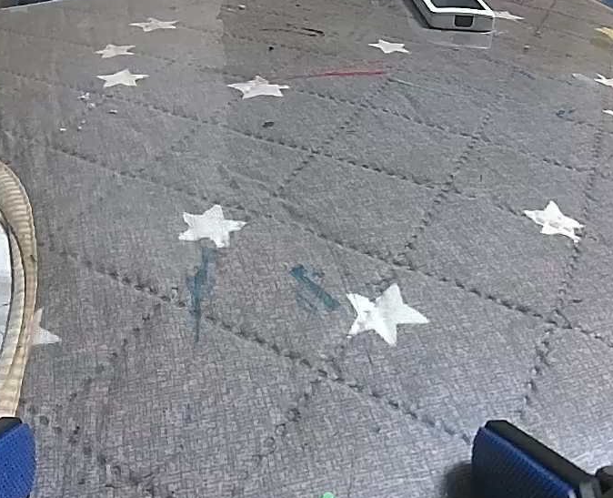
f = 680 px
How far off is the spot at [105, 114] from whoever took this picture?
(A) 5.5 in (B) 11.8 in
(B) 11.8 in
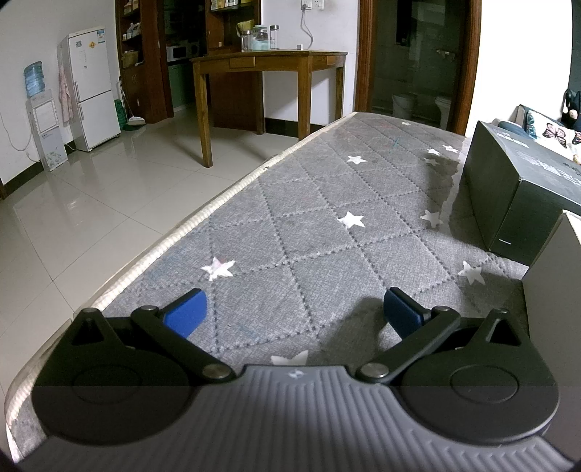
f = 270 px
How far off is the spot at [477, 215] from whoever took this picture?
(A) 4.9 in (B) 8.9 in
(B) 8.9 in
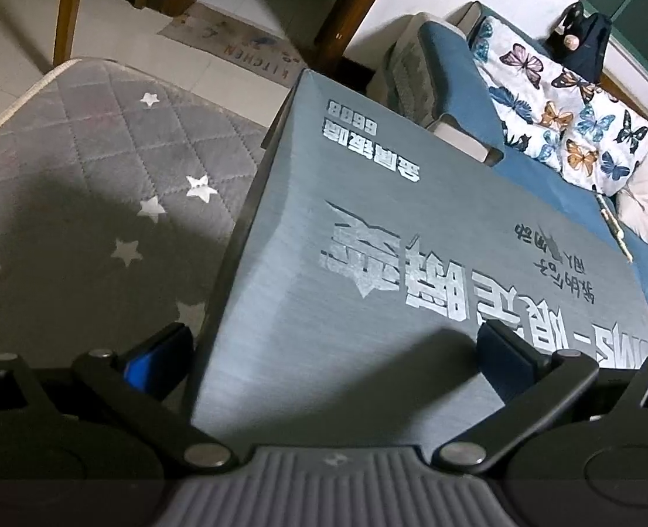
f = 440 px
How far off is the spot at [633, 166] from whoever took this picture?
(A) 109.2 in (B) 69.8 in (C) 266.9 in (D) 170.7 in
(B) 69.8 in
